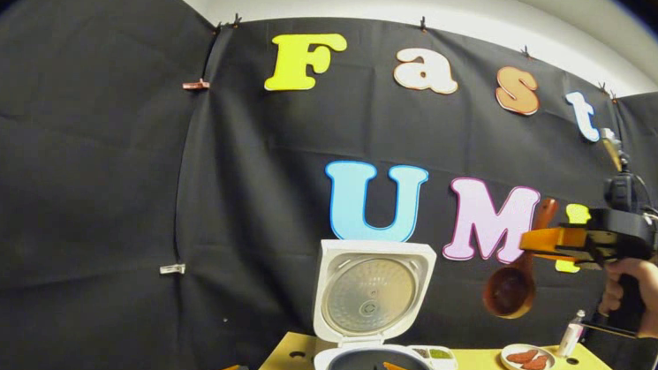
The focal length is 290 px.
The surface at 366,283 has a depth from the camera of 50.1 cm.
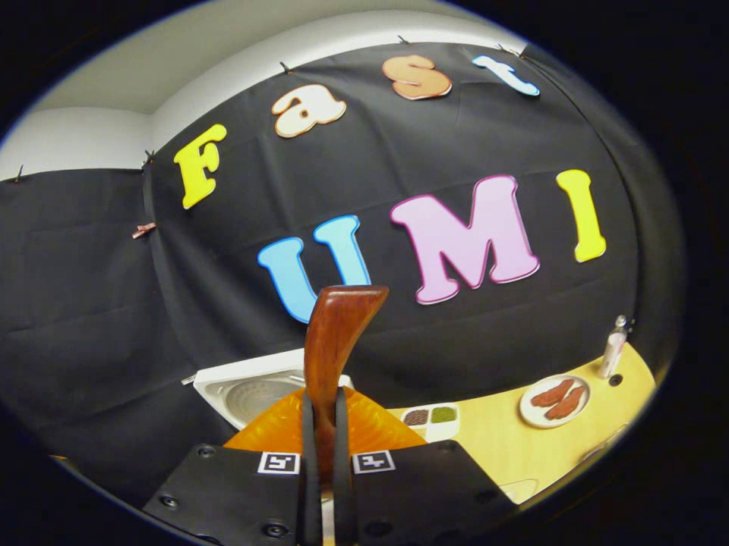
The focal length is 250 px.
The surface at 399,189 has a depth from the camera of 61.9 cm.
